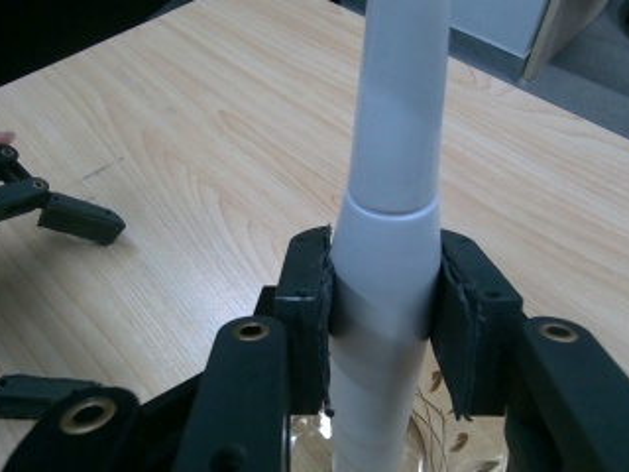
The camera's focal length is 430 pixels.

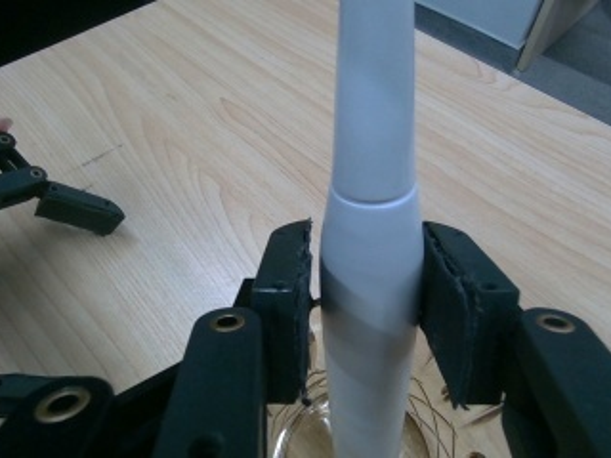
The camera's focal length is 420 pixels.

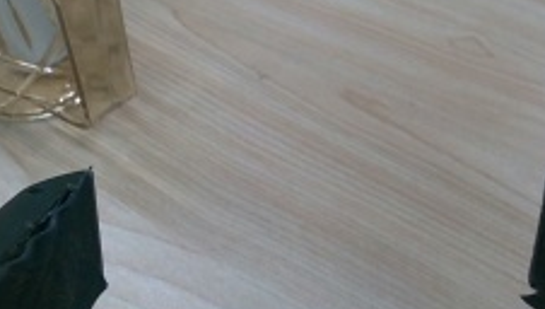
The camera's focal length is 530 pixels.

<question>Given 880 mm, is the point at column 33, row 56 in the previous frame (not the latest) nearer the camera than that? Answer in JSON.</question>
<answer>{"result": true}</answer>
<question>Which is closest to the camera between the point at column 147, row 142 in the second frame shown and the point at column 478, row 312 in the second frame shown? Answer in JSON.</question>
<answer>{"result": "point at column 478, row 312 in the second frame shown"}</answer>
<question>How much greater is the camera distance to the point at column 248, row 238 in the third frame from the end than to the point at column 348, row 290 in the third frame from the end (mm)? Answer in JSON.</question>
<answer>{"result_mm": 171}</answer>
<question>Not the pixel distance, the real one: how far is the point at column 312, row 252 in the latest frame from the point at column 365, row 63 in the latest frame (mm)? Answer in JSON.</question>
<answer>{"result_mm": 94}</answer>
